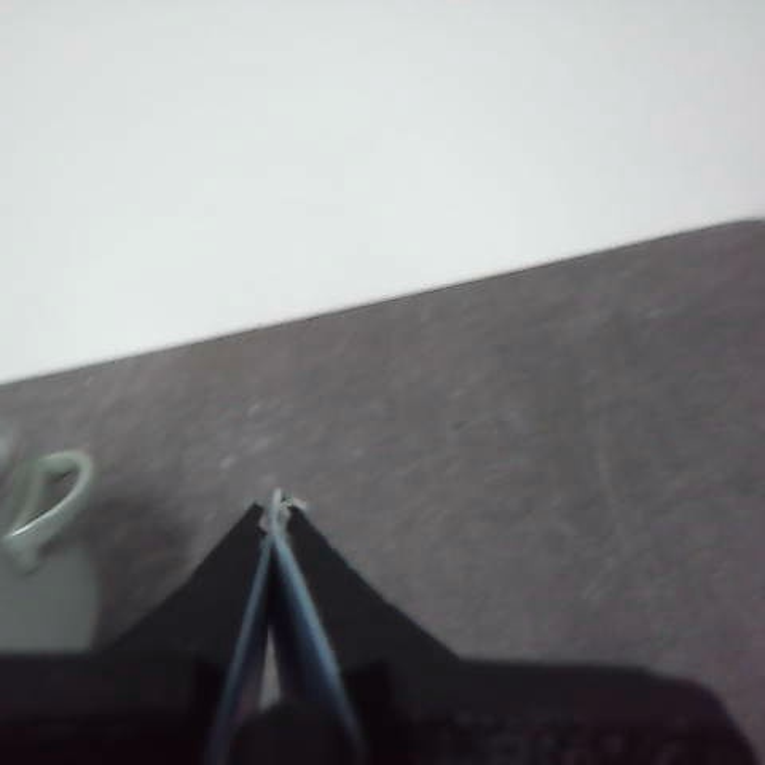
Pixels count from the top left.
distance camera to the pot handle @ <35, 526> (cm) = 35.0
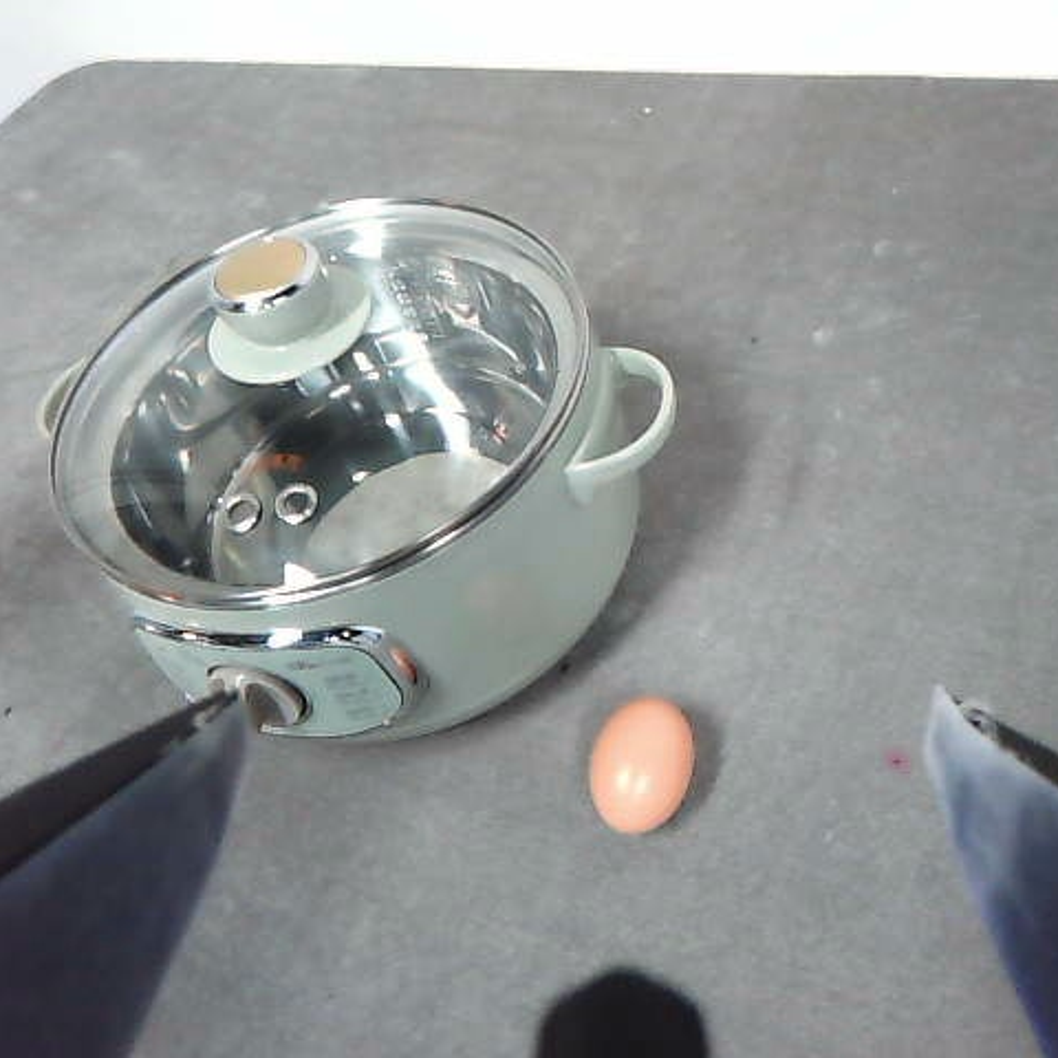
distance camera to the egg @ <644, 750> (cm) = 40.8
